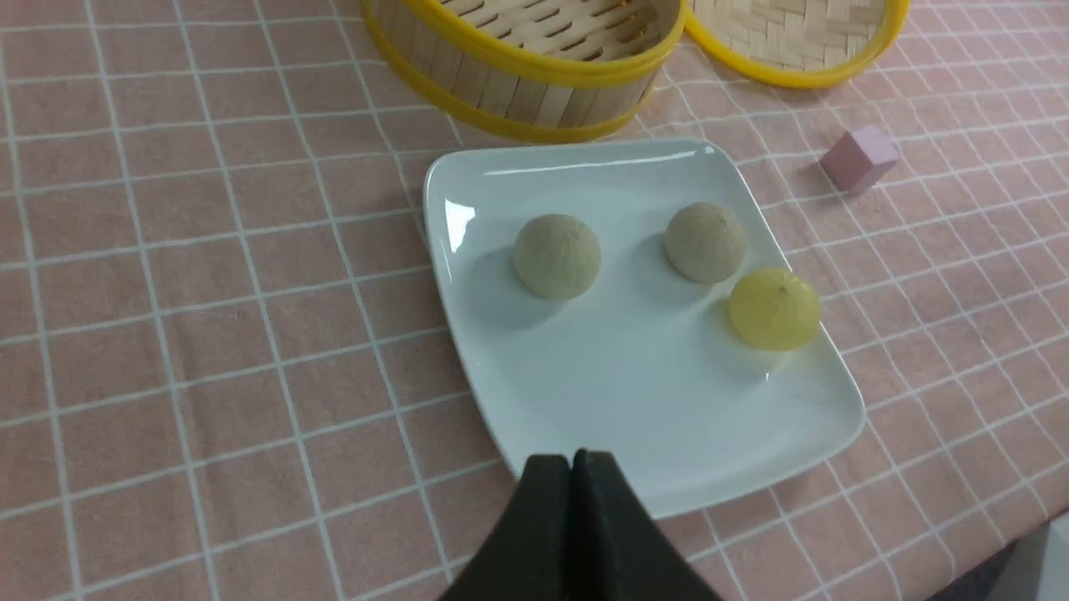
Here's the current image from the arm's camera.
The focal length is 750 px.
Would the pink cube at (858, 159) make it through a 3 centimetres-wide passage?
no
